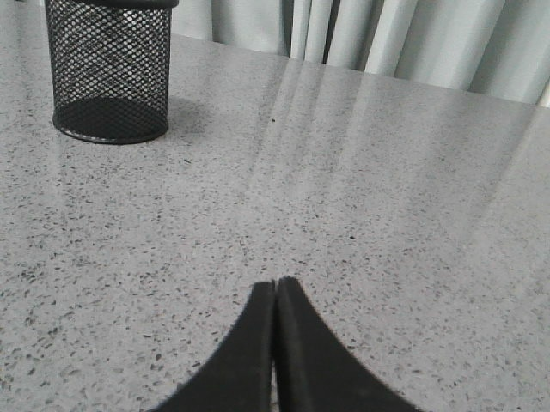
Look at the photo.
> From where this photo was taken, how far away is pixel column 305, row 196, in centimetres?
28.5 centimetres
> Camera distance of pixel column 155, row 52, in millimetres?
286 millimetres
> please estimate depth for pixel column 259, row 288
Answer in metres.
0.106 metres
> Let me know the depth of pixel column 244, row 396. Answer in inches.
2.5 inches
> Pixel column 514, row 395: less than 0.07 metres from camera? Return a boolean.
false
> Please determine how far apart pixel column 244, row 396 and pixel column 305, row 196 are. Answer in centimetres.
22.4 centimetres
